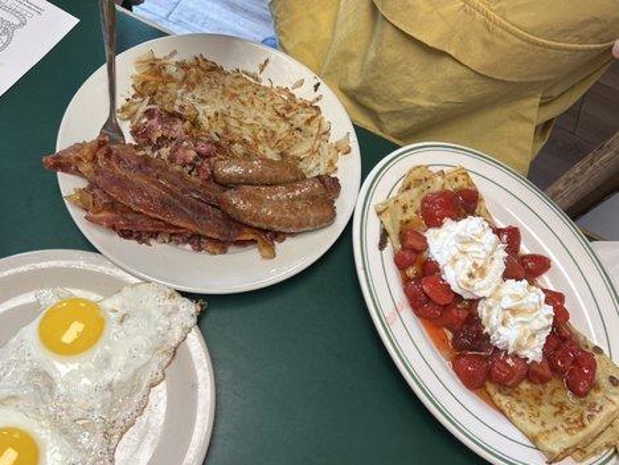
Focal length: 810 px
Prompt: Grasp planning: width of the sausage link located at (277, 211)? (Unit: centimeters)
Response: About 2.6 cm.

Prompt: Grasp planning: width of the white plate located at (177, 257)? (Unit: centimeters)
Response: About 23.3 cm.

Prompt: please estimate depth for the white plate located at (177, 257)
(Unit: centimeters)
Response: 65.0 cm from the camera.

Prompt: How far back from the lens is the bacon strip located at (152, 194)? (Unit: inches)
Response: Approximately 25.9 in.

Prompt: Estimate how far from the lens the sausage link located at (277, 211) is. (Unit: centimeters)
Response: I'd estimate 65.9 cm.

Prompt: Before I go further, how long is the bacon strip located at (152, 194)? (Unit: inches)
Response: Somewhere around 7.7 in.

